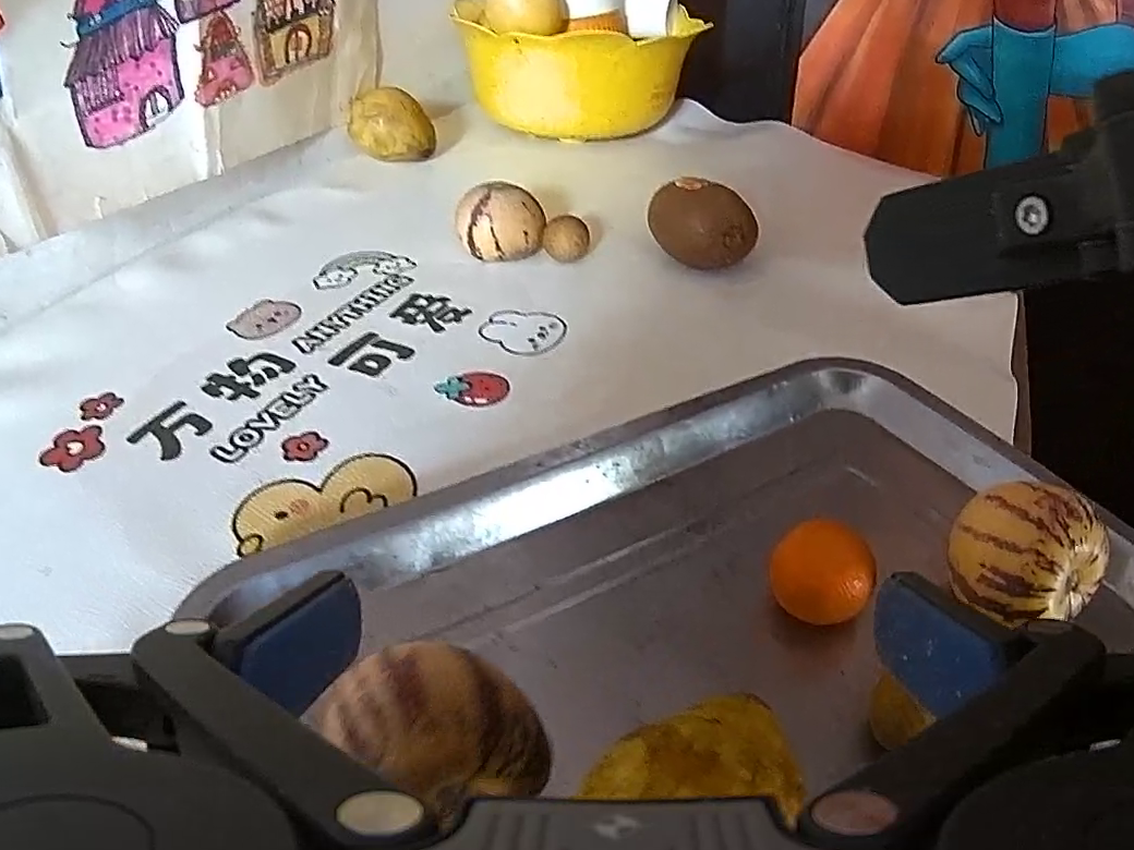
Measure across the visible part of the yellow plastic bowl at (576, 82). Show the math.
Actual size ≈ 16.8 cm
Edge pixels: (470, 75), (680, 74)
Size in the image = sqrt((680 - 470)^2 + (75 - 74)^2) = 210 px
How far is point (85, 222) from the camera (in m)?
0.373
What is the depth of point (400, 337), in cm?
38.1
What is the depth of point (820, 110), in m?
0.911
